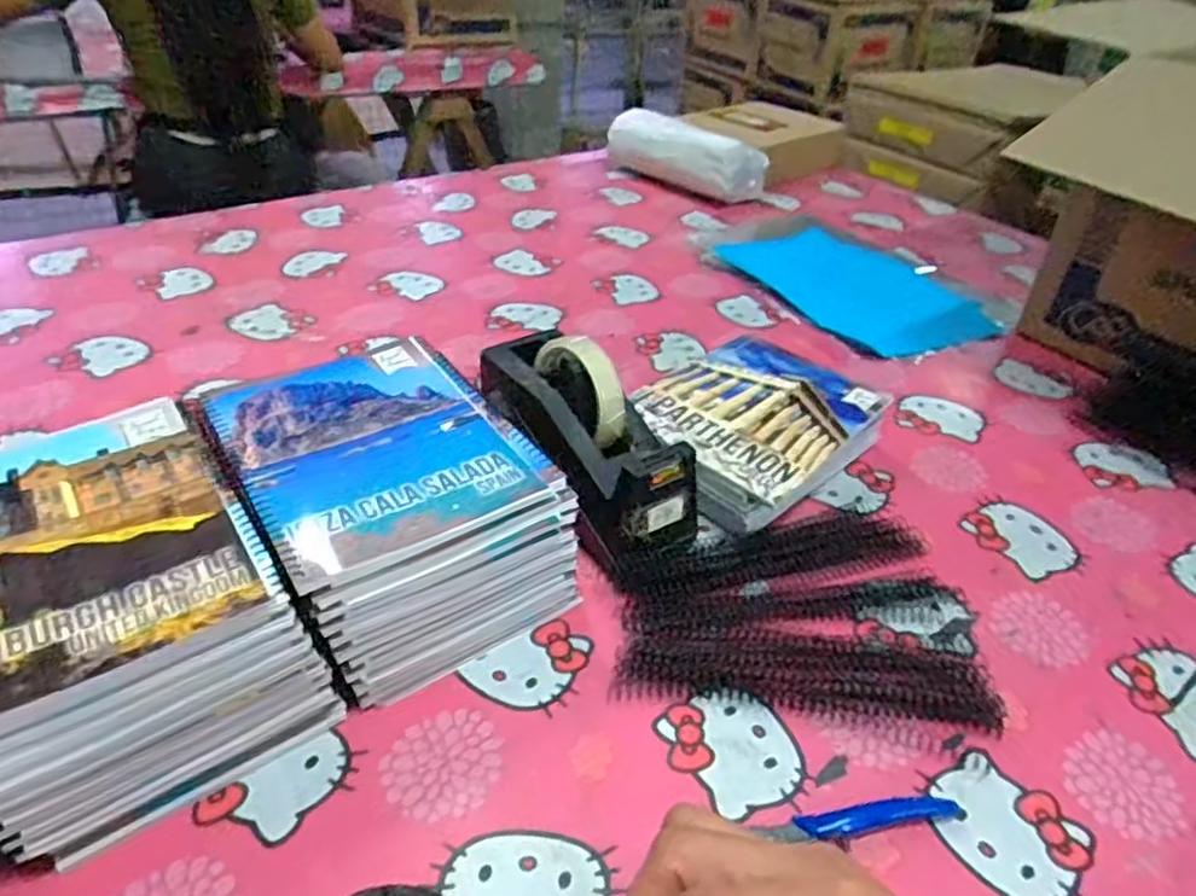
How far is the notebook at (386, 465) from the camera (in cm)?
47.1
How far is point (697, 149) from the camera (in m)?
1.172
